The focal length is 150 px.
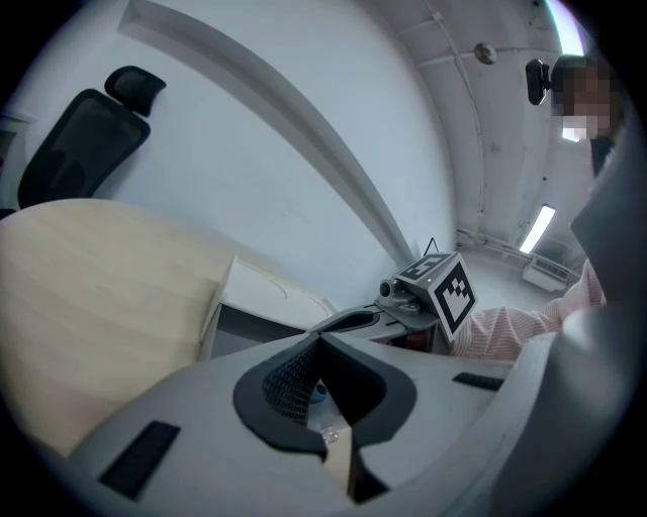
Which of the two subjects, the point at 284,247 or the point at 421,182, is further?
the point at 421,182

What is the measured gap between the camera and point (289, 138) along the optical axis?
665 millimetres

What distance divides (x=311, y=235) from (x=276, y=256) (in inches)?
9.87

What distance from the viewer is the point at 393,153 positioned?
35.52 inches

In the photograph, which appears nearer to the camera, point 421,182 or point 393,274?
point 421,182

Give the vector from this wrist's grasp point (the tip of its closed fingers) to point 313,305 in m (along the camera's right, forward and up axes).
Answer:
(-0.026, 0.204, -0.051)

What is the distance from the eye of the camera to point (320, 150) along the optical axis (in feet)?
2.54

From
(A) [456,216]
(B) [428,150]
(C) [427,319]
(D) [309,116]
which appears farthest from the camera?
(A) [456,216]

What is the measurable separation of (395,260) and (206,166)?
179.4 centimetres

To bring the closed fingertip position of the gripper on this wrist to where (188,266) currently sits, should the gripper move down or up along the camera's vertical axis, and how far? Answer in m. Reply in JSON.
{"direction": "up", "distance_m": 0.033}

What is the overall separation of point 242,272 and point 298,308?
4.46 inches

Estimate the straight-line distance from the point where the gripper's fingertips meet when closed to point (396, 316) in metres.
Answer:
0.07

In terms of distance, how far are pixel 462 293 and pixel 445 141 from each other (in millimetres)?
2469

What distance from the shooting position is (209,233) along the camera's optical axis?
0.59 meters

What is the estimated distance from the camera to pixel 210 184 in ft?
1.80

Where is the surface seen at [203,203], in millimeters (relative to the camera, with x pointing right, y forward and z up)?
(-528, 558, 237)

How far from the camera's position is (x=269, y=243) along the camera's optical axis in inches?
31.33

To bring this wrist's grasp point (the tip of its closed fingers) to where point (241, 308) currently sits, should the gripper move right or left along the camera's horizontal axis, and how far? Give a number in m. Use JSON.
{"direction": "left", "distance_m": 0.098}

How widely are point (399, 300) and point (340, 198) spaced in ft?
3.01

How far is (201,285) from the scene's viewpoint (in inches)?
9.68

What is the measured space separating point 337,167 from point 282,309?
36.28 inches

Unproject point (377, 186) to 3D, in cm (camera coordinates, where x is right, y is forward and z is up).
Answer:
(35.6, 90.0, 45.5)

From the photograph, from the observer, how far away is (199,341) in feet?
0.47

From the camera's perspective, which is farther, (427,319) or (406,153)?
(406,153)

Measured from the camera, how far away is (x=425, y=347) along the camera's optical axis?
0.12m

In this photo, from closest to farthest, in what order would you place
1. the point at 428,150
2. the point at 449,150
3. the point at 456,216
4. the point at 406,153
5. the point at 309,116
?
the point at 309,116 < the point at 406,153 < the point at 428,150 < the point at 449,150 < the point at 456,216

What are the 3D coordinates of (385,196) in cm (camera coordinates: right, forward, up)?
(44.1, 97.5, 42.0)
